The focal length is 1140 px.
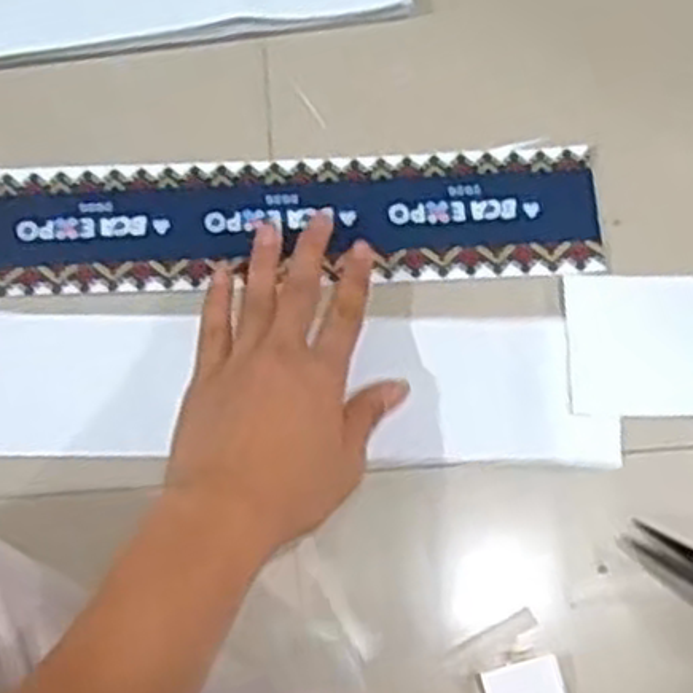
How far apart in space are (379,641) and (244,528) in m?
0.12

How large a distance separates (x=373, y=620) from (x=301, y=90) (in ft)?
0.96

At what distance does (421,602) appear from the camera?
0.56m

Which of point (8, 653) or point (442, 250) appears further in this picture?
point (442, 250)

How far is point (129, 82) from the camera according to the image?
653 mm

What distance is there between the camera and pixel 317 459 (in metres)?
0.52

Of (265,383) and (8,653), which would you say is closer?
(8,653)

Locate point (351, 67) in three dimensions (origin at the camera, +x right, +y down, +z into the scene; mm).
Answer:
(3, -161, 646)

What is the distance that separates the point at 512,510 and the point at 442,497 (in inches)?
1.40

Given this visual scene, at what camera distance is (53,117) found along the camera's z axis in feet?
2.12

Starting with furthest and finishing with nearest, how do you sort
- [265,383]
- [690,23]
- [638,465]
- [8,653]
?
[690,23] → [638,465] → [265,383] → [8,653]

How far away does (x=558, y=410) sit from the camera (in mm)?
592

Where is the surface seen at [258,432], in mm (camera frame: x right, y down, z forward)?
(-39, 38, 506)

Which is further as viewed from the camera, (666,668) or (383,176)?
(383,176)

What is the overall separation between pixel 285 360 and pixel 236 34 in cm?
22.6

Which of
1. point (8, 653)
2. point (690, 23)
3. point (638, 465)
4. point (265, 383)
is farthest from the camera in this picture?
point (690, 23)

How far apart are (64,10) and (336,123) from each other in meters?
0.18

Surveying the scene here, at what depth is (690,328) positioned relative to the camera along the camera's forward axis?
1.956 feet

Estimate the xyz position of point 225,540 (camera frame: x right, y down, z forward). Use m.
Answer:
(-0.050, 0.079, 0.471)

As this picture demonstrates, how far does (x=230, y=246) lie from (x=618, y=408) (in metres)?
0.22

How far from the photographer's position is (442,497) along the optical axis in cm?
58.3

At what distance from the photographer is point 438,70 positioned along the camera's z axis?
2.131ft

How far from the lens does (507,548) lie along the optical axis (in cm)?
57.4
